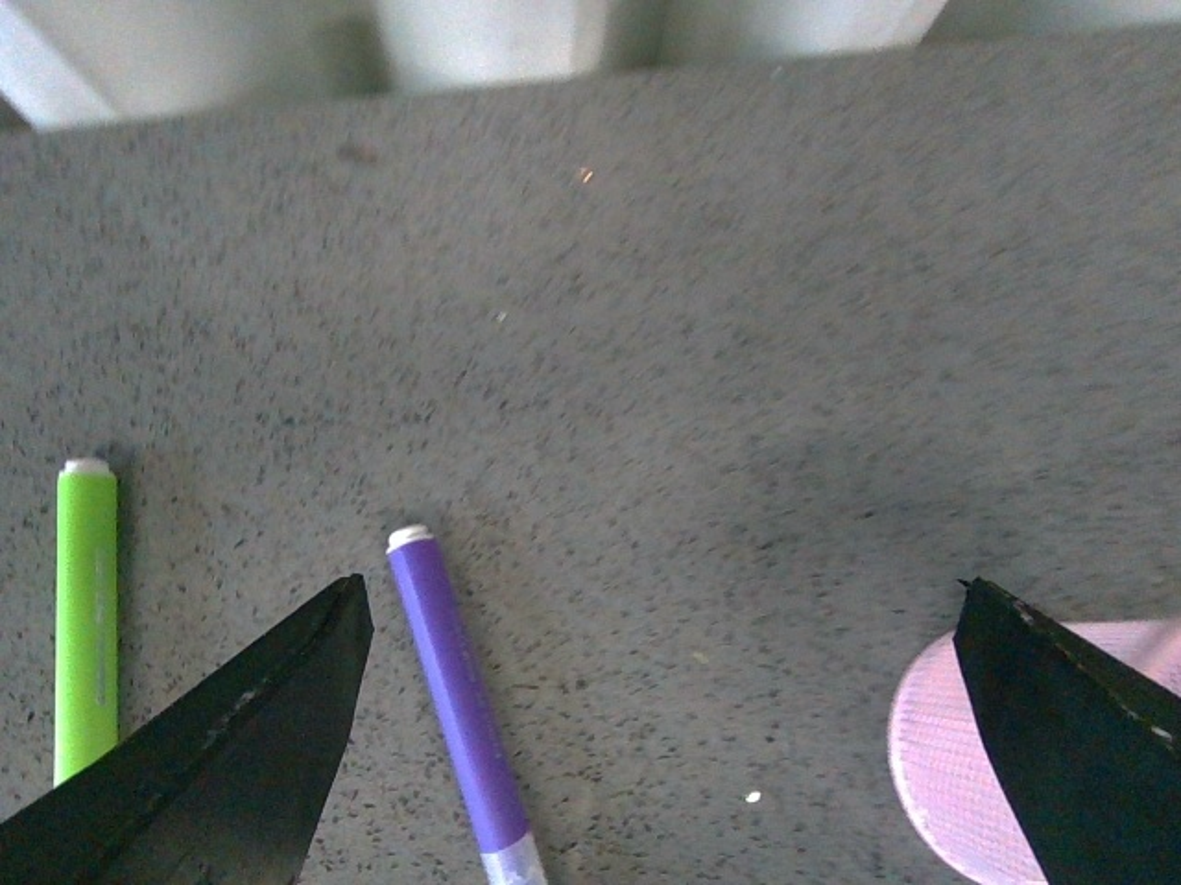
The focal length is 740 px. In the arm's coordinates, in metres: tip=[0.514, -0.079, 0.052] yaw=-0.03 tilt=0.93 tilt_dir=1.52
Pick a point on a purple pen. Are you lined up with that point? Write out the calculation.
Purple pen: pixel (510, 858)
Going straight down, the gripper lands at: (591, 698)
Error right in the image ≈ -0.023 m
Error up in the image ≈ -0.045 m
Image right, in the arm's axes = (cos(yaw), sin(yaw)) = (cos(-0.03), sin(-0.03)) = (1.000, -0.030)
Image up, in the arm's axes = (-sin(yaw), cos(yaw)) = (0.030, 1.000)
Move = error right · image right + error up · image up = -0.023 · (1.000, -0.030) + (-0.045) · (0.030, 1.000) = (-0.024, -0.044) m
Goal = tip + move = (0.514, -0.079) + (-0.024, -0.044) = (0.490, -0.123) m
Length of the move = √((-0.024)² + (-0.044)²) = 0.050 m
Lined up (within 0.02 m)? 0.050 ≥ 0.02, so no
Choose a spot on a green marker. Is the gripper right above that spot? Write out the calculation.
Green marker: pixel (87, 644)
Going straight down, the gripper lands at: (591, 698)
Error right in the image ≈ -0.148 m
Error up in the image ≈ 0.010 m
Image right, in the arm's axes = (cos(yaw), sin(yaw)) = (cos(-0.03), sin(-0.03)) = (1.000, -0.030)
Image up, in the arm's axes = (-sin(yaw), cos(yaw)) = (0.030, 1.000)
Move = error right · image right + error up · image up = -0.148 · (1.000, -0.030) + 0.010 · (0.030, 1.000) = (-0.148, 0.014) m
Goal = tip + move = (0.514, -0.079) + (-0.148, 0.014) = (0.366, -0.065) m
Length of the move = √((-0.148)² + 0.014²) = 0.149 m
Lined up (within 0.02 m)? 0.149 ≥ 0.02, so no
